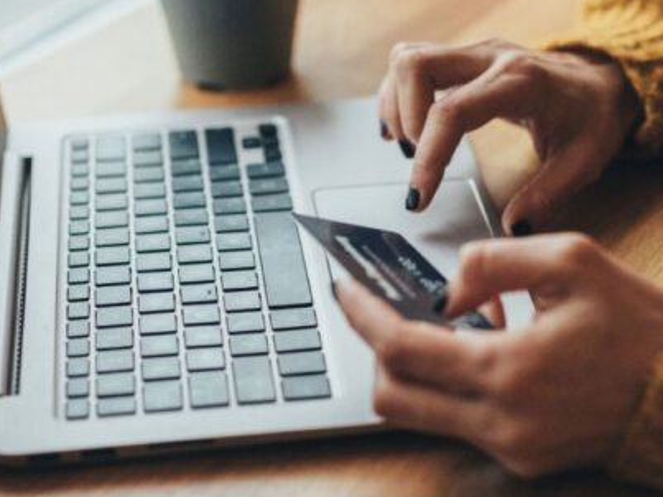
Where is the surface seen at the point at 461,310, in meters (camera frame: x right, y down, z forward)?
(0.06, 0.03, 0.59)

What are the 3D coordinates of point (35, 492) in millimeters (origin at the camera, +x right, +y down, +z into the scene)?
(-137, 113, 573)

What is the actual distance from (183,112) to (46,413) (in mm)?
323

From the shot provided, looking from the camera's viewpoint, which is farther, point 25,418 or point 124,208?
point 124,208

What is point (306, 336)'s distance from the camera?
0.63 meters

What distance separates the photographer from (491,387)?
1.80 feet

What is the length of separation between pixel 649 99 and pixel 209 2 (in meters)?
0.32

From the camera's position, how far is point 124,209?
29.5 inches

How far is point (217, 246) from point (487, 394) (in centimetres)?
22

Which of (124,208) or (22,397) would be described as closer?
(22,397)

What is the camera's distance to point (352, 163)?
0.80 metres

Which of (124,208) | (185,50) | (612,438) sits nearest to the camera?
(612,438)

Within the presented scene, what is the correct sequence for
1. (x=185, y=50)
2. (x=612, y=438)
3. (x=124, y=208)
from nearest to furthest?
(x=612, y=438) → (x=124, y=208) → (x=185, y=50)

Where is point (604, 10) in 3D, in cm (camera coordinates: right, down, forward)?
(20, -18, 89)

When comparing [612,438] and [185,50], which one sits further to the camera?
[185,50]

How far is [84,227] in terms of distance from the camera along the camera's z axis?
0.73 metres

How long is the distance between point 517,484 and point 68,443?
21 cm

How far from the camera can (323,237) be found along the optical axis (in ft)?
2.21

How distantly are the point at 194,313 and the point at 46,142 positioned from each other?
0.24 m

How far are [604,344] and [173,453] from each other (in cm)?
21

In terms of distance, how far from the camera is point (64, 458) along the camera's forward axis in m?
0.58

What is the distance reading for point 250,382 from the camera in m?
0.60

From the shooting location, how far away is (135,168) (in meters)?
0.79
